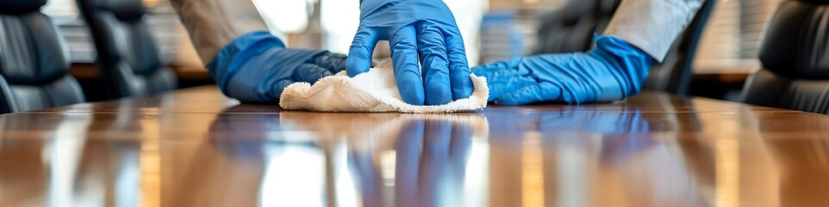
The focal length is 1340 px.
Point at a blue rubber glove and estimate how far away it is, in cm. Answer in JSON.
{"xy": [569, 75], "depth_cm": 142.5}
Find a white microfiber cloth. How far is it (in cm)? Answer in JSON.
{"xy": [370, 94], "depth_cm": 121.0}
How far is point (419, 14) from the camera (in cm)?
133.7
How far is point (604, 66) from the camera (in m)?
1.44
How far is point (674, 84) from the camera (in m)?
1.87
